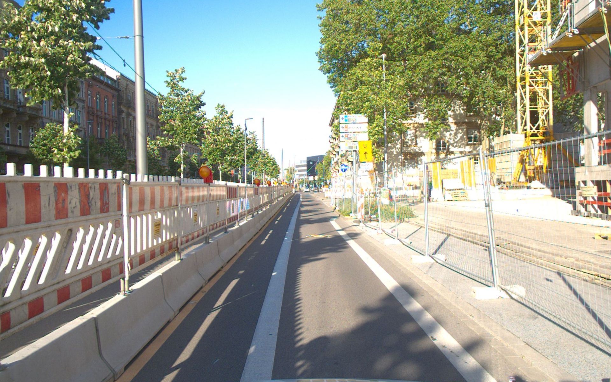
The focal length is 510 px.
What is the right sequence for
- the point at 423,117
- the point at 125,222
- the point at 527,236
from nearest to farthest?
the point at 125,222
the point at 527,236
the point at 423,117

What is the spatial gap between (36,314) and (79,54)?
786 centimetres

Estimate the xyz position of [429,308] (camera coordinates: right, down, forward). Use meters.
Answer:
(1.58, 1.52, 6.79)

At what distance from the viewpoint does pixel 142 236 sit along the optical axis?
5480 mm

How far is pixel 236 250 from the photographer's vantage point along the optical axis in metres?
11.8

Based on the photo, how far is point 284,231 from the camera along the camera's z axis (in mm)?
19024

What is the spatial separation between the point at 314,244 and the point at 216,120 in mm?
16920

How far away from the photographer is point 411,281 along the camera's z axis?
8.81 meters

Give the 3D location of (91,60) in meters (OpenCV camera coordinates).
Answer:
(-4.72, -2.62, 11.08)

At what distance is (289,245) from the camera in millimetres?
14327

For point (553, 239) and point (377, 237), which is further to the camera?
point (377, 237)

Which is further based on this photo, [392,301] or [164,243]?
[392,301]

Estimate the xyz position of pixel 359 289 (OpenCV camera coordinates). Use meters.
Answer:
(0.76, 1.52, 8.05)

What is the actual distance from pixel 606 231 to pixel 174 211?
511 inches

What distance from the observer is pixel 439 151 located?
59134 millimetres

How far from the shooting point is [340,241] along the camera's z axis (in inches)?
615

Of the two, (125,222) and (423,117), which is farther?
(423,117)

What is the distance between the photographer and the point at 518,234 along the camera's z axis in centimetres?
1437

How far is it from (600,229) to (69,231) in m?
15.6

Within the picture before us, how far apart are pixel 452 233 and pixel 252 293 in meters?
9.93

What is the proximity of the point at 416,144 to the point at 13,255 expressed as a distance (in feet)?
190

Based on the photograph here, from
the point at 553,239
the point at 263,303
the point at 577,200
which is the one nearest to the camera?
the point at 263,303

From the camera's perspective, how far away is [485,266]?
995cm
